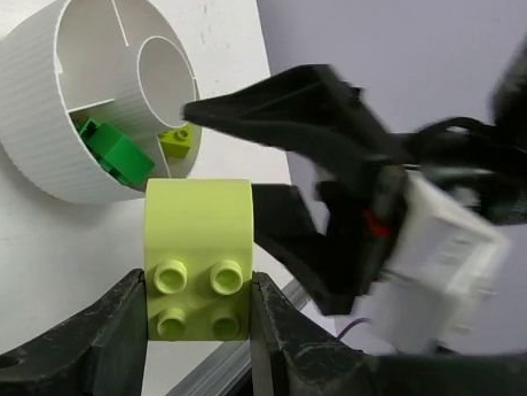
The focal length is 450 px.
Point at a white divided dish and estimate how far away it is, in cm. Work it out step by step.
Location: (99, 55)
Edges: (2, 142), (185, 57)
Apparent span = sqrt((185 - 2)^2 + (142 - 57)^2) = 202 px
True span ≈ 13.9 cm
Depth = focal length * true span / apparent span = 450 * 13.9 / 202 = 31.0 cm
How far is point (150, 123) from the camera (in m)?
0.30
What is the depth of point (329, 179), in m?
0.26
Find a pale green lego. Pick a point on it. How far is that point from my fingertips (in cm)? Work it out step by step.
Where the fingertips would meet: pixel (199, 282), depth ≈ 14.9 cm
Pale green lego: pixel (199, 233), depth ≈ 13.0 cm
Forward = object depth - fingertip depth = 13.0 - 14.9 = -1.9 cm
Right of the fingertips ≈ 0.1 cm
Down from the fingertips ≈ -1.6 cm
Straight-line distance = sqrt(forward^2 + right^2 + down^2) = sqrt((-1.9)^2 + 0.1^2 + (-1.6)^2) = 2.5 cm
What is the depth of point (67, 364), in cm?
7.1
